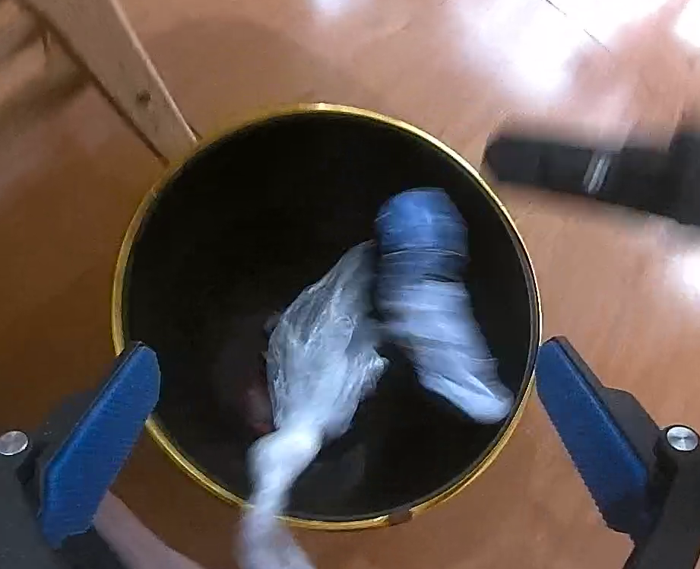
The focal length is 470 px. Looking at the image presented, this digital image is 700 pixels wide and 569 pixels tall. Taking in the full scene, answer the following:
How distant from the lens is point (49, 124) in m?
0.508

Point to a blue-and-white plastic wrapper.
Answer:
[429,267]

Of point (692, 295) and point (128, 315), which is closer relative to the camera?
point (128, 315)

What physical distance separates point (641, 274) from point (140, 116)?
2.289 feet

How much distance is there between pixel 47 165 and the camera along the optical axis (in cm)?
49.5

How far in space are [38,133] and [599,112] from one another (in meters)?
0.938

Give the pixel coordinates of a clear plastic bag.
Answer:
[322, 351]

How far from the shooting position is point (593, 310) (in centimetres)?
58.6

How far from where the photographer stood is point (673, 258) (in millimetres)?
660

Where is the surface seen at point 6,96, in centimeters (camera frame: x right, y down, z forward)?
(-27.9, -14.0, 27.9)

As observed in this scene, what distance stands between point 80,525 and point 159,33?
70.3 centimetres

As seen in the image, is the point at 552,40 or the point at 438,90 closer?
the point at 438,90

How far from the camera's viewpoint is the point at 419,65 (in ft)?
2.221

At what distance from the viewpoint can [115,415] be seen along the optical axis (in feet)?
0.295

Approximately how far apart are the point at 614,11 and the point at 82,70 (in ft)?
4.101

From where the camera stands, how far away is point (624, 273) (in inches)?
24.41

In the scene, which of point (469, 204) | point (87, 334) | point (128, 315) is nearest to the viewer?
point (128, 315)

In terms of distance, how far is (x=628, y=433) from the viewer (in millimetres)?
76

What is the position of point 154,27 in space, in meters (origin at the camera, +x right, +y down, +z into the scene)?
(-0.300, -0.380, 0.586)
